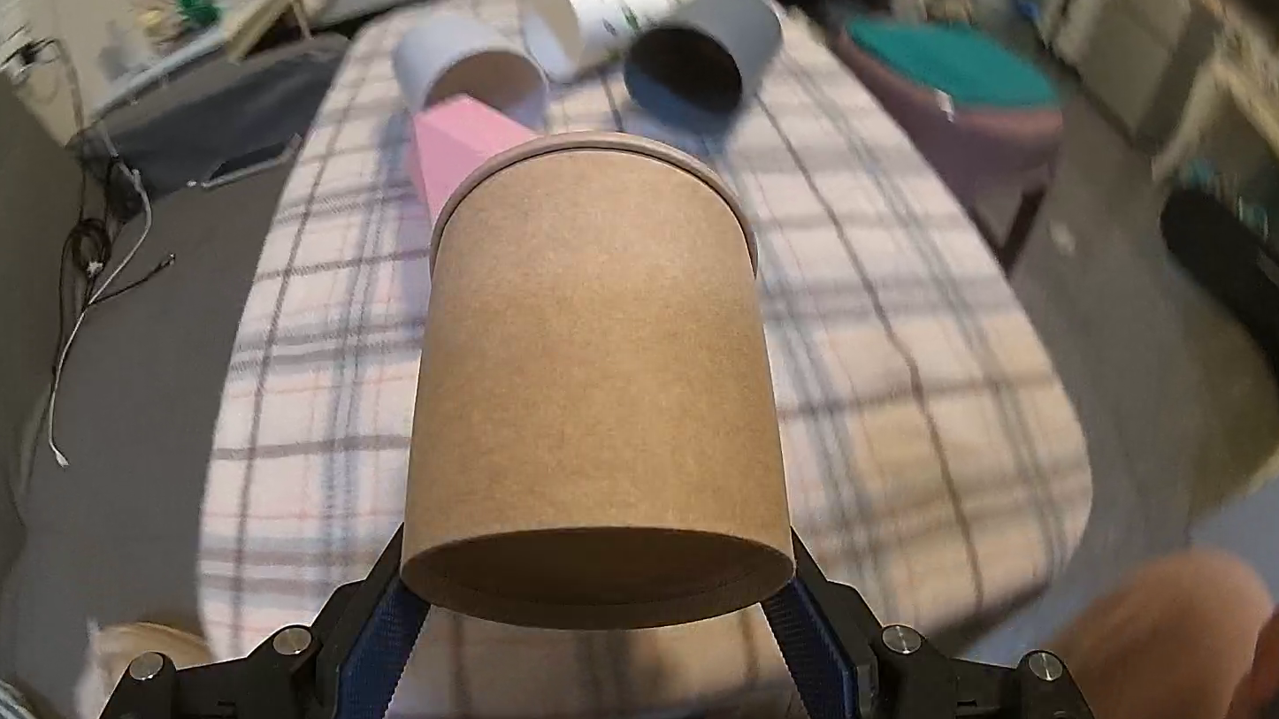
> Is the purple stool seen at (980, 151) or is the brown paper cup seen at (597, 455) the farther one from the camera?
The purple stool
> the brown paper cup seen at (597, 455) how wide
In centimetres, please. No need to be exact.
6cm
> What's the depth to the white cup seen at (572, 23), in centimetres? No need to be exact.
28cm
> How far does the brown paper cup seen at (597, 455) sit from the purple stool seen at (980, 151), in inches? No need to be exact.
23in
